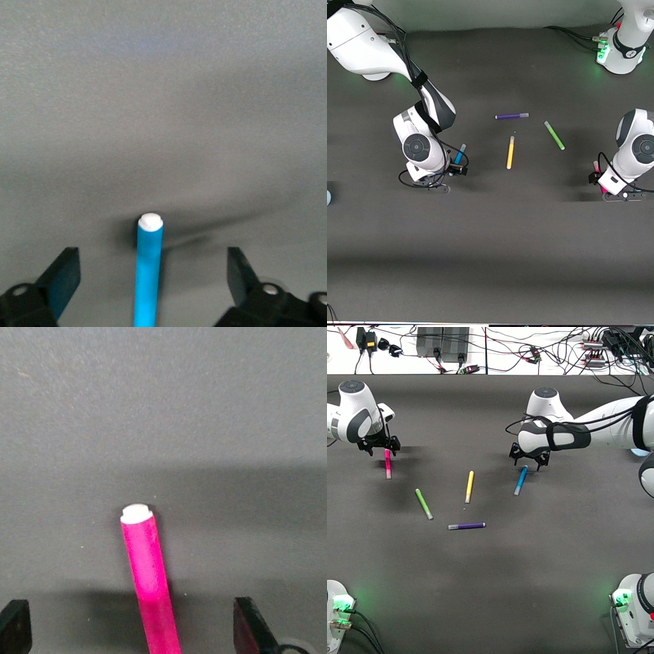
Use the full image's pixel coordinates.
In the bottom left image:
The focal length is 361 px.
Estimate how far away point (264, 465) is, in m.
0.165
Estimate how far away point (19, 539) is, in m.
0.180
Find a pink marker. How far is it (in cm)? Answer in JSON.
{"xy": [153, 605], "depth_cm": 16.8}
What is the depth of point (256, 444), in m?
0.163
